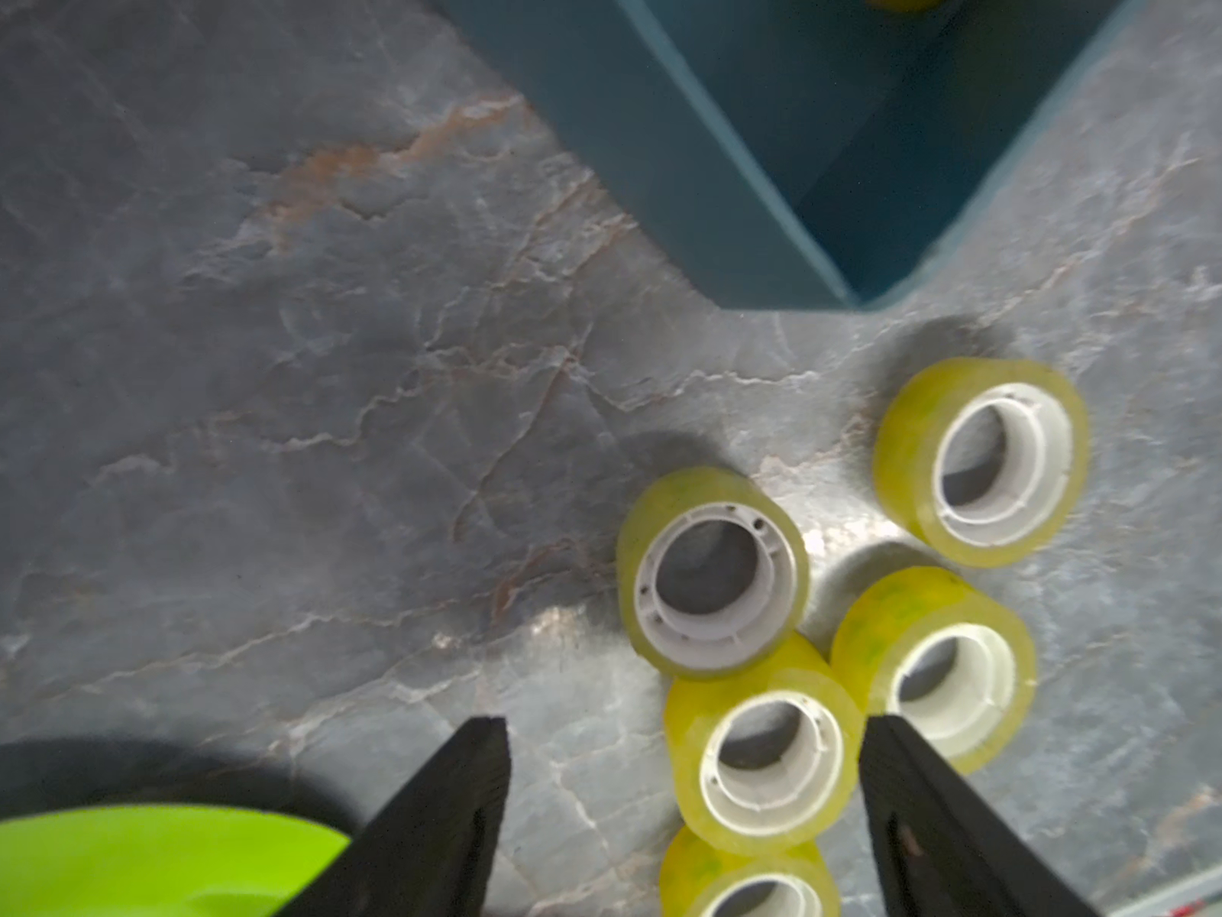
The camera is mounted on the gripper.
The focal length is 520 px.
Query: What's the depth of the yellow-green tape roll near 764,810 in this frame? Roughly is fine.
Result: About 0.13 metres.
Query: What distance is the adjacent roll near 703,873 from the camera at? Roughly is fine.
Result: About 0.13 metres.
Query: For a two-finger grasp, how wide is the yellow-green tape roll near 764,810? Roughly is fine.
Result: 0.05 metres
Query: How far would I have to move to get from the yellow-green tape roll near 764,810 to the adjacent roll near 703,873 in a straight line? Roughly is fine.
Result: ~0.02 metres
